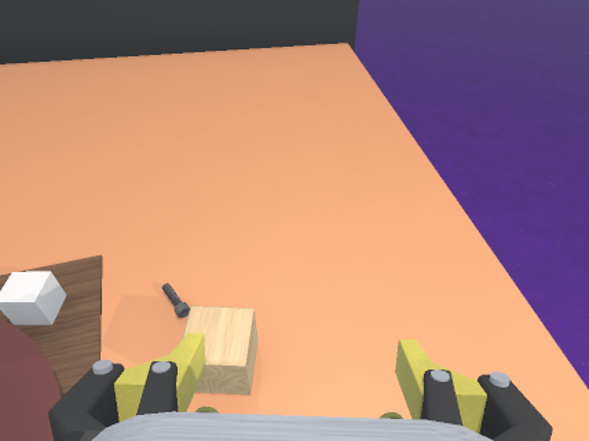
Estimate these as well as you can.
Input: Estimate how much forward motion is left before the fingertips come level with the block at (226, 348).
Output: roughly 7 centimeters
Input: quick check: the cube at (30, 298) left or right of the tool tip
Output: left
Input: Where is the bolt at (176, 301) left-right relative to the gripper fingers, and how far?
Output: left: 8 centimeters
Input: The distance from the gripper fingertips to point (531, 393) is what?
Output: roughly 18 centimeters
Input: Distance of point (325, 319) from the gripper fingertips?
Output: roughly 14 centimeters
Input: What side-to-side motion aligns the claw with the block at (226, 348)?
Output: left: 4 centimeters
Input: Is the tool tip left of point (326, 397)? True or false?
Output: true
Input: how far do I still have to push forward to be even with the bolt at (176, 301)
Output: roughly 13 centimeters
